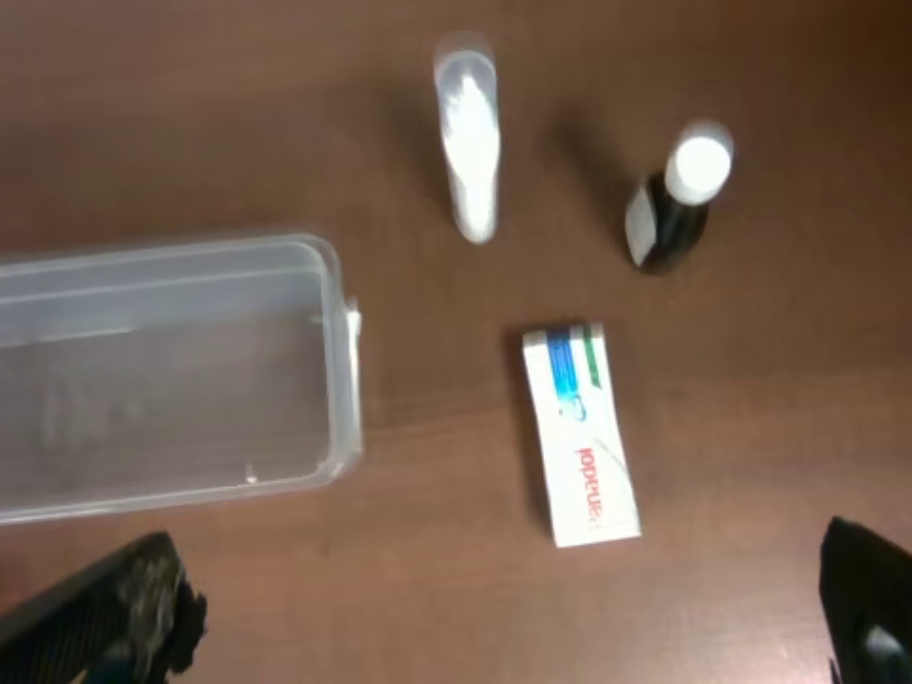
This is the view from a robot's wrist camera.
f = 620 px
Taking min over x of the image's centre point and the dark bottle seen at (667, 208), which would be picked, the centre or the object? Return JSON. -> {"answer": "the centre"}
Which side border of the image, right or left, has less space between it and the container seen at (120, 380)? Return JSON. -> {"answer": "left"}
